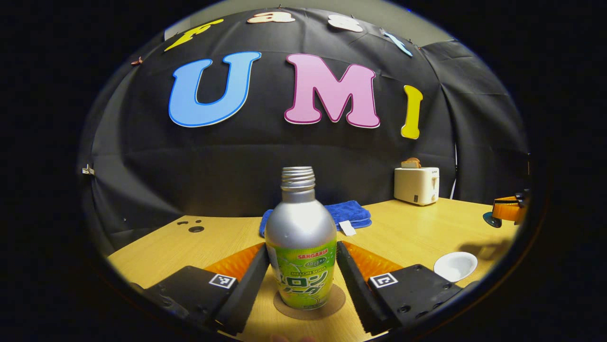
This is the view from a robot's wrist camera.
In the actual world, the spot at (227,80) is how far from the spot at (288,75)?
189 mm
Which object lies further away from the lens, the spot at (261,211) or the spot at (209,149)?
the spot at (261,211)
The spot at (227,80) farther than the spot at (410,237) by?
60 mm
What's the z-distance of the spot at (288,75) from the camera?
380 mm
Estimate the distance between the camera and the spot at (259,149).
425 mm
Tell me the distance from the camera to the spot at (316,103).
421 mm
